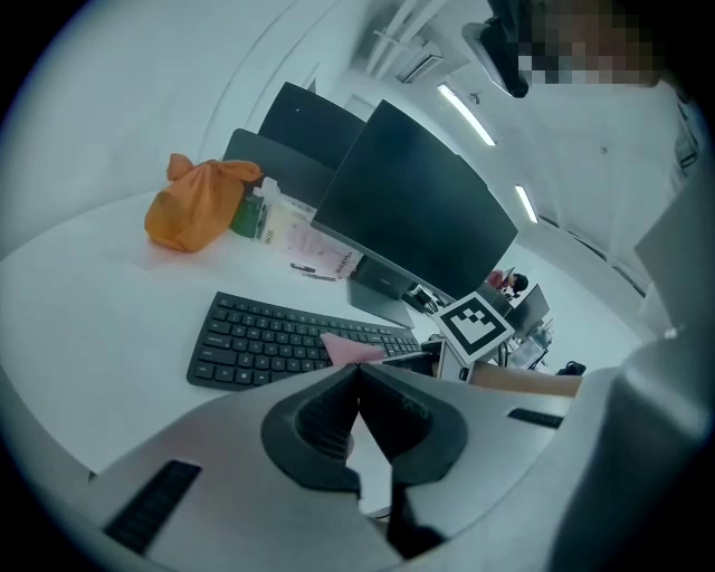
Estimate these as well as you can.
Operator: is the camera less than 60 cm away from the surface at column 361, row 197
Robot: Yep.
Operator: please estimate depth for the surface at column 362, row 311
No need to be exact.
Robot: ~42 cm.
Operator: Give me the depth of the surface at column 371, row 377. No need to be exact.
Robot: ~9 cm.
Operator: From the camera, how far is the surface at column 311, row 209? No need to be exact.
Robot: ~43 cm.
